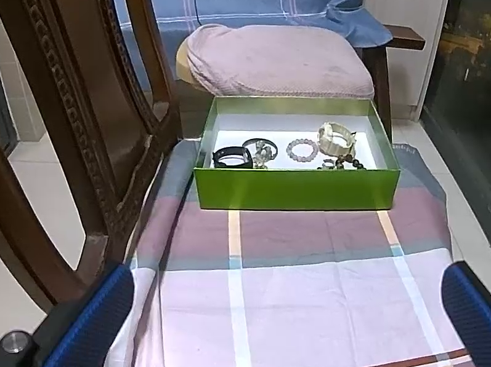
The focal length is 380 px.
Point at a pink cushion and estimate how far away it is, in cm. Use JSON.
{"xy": [246, 61], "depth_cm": 74.6}
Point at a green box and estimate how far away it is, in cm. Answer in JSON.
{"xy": [284, 185], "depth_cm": 49.8}
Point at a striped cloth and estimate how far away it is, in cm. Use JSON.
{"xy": [284, 335], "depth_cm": 36.9}
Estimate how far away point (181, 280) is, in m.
0.421
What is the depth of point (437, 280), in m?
0.430
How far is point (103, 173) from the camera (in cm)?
34.9
